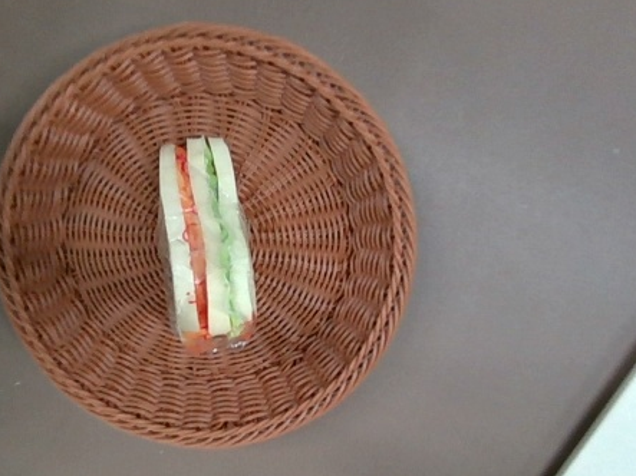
To fit around the basket, the fingers should spread 11.4 inches.
Looking at the sandwich and the basket, the camera sits closer to the sandwich.
